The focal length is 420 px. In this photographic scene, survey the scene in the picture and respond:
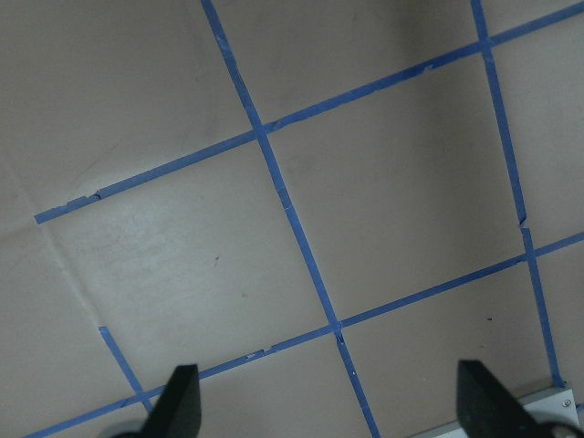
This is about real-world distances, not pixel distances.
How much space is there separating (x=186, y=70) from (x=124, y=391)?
1.230ft

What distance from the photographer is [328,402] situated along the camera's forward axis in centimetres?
52.9

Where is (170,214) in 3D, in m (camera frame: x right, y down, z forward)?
(-0.130, -0.004, 0.448)

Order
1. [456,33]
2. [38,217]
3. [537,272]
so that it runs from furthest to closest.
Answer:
[537,272], [38,217], [456,33]

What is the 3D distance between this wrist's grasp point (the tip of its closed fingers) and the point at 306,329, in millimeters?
345

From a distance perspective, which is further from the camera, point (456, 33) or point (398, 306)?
point (398, 306)

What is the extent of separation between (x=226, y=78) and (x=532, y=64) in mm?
306

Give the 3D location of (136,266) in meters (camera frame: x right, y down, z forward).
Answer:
(-0.171, 0.052, 0.462)

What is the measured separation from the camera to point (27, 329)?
47.5 cm

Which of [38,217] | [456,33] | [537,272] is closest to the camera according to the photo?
[456,33]

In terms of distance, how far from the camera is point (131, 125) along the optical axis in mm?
419

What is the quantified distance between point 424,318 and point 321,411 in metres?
0.17

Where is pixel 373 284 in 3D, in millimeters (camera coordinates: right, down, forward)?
(91, 75, 485)

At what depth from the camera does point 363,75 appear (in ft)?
1.37

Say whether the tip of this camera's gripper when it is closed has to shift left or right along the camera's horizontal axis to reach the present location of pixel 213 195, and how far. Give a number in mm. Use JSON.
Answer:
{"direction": "left", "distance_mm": 95}

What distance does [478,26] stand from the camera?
41.1 cm

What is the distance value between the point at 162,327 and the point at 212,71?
28.5 centimetres

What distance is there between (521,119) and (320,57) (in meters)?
0.22

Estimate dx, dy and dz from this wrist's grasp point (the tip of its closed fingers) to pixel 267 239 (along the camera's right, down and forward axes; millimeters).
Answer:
(-40, -35, 302)

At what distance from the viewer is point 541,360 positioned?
531 millimetres

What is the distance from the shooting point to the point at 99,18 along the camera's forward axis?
389mm

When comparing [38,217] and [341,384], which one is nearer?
[38,217]

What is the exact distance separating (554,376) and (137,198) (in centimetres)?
55.2

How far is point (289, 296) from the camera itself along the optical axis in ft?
1.59

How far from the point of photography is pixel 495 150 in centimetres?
44.9

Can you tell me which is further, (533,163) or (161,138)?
(533,163)

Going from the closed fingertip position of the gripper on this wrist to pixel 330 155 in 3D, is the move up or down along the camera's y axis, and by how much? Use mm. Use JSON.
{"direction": "up", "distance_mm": 123}
